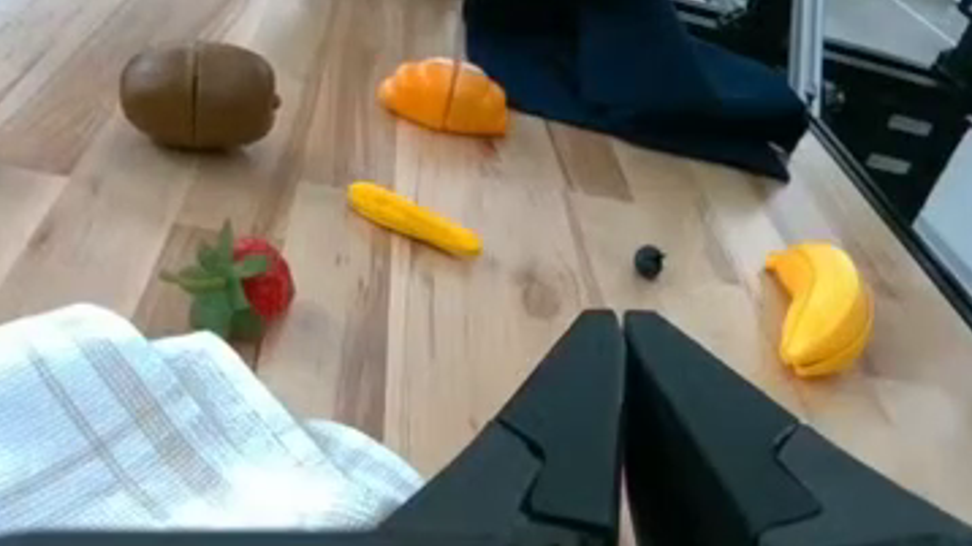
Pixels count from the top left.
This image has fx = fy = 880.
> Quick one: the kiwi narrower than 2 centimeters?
No
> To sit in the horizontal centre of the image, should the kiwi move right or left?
Right
